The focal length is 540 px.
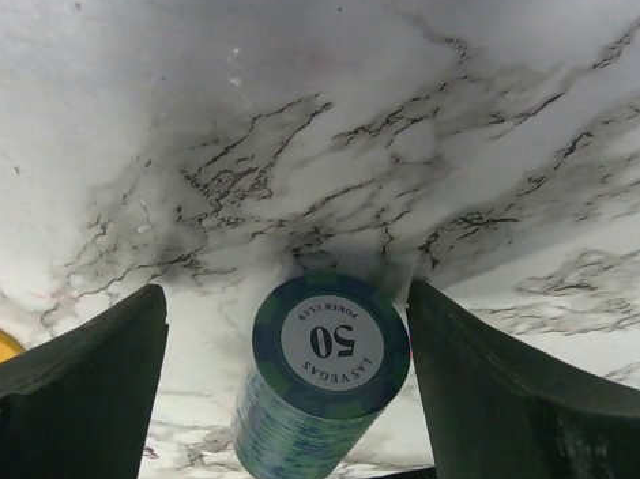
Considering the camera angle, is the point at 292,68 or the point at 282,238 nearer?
the point at 292,68

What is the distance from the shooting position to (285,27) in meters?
0.09

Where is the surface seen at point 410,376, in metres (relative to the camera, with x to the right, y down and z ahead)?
(0.032, 0.049, 0.193)

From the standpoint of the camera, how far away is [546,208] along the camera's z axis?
12.1cm

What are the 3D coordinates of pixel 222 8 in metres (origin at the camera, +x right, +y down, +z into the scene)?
(-0.016, -0.039, 0.088)

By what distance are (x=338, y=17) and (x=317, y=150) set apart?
3.0 centimetres

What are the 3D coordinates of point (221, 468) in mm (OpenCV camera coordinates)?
(-56, 130, 303)

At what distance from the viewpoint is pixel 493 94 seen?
0.323 feet

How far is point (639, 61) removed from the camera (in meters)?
0.09

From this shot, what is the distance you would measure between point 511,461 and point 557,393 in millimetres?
12

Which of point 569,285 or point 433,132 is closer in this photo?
point 433,132

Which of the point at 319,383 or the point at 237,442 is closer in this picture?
the point at 319,383

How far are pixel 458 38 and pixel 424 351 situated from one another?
0.07 meters

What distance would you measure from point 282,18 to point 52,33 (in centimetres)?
4.2

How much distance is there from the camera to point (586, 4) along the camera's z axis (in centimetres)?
8.4

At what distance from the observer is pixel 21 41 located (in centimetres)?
9.5

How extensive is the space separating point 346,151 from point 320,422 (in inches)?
2.43

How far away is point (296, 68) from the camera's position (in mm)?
97

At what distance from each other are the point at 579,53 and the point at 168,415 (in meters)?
0.22

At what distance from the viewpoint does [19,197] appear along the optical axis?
130mm

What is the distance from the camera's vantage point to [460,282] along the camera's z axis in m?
0.15

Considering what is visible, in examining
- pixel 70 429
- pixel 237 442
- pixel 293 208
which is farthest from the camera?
pixel 237 442

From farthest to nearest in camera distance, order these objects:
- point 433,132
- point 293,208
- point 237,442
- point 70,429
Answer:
point 237,442 → point 293,208 → point 433,132 → point 70,429
